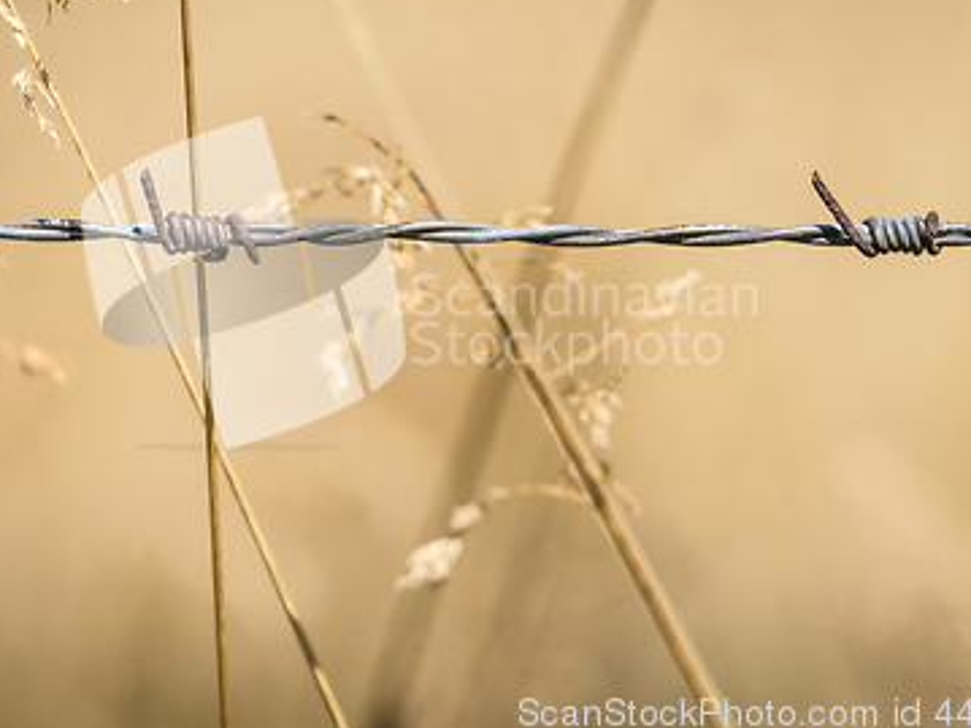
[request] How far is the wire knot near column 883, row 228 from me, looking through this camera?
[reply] 175 mm
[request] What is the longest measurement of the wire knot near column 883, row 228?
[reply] 29 mm
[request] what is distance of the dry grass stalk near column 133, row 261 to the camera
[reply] 192 mm
